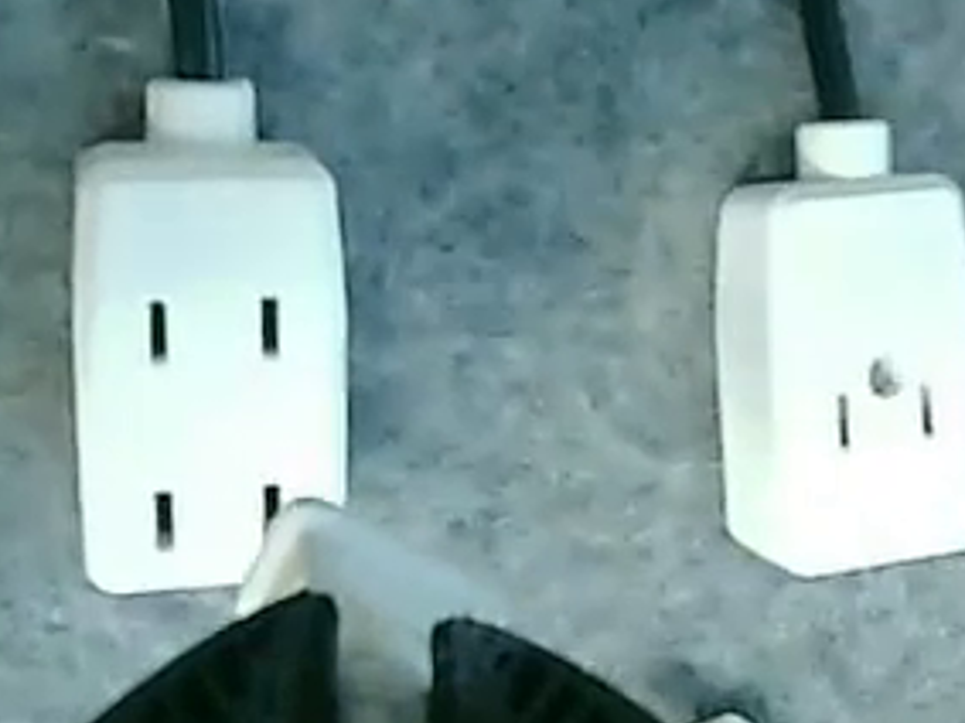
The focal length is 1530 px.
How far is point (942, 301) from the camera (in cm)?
19.4
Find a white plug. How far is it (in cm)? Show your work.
Pixel: (206, 226)
Edge pixels: (209, 83), (209, 584)
Size in the image = 584 − 83 = 501 px
True size ≈ 5.6 cm
Depth = focal length × true size / size in the image = 1530 × 5.6 / 501 = 17.1 cm
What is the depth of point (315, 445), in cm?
17.3
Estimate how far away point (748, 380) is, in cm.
19.7
